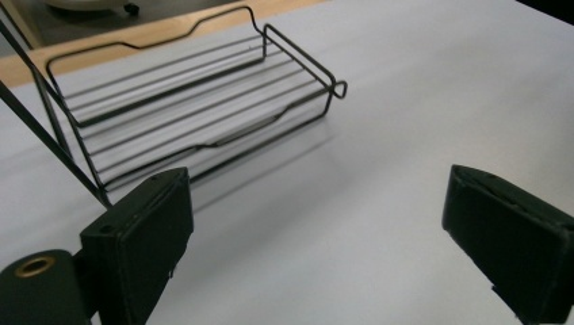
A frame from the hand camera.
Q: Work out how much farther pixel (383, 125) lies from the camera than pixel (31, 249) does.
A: 95 mm
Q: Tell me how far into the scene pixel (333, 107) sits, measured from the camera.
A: 298 mm
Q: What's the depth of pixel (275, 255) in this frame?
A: 202 mm
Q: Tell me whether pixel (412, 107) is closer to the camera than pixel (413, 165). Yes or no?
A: No
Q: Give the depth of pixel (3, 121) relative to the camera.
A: 255 mm
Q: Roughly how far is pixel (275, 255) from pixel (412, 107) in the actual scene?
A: 212 mm
